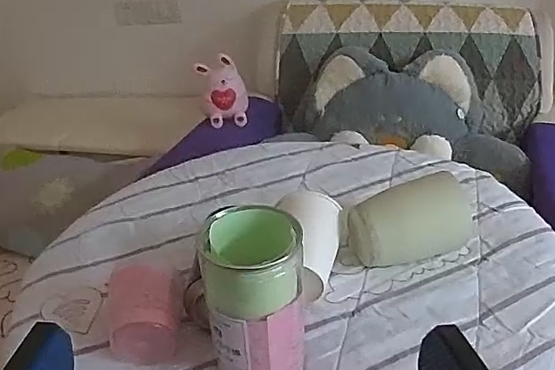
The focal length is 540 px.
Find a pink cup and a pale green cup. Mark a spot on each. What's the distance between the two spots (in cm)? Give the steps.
Pink cup: pixel (143, 314), depth ≈ 40.1 cm
Pale green cup: pixel (411, 217), depth ≈ 47.4 cm
Gap in the image plane ≈ 24.0 cm
Depth gap = 47.4 − 40.1 = 7.3 cm
Straight-line distance = √(gap in the image plane² + depth gap²) = √(24.0² + 7.3²) = 25.1 cm
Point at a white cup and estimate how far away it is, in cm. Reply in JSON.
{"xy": [317, 230], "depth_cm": 47.5}
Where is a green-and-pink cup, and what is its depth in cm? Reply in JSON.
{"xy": [258, 292], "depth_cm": 32.7}
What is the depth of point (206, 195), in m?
0.661
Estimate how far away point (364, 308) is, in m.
0.450
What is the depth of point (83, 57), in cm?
187.3
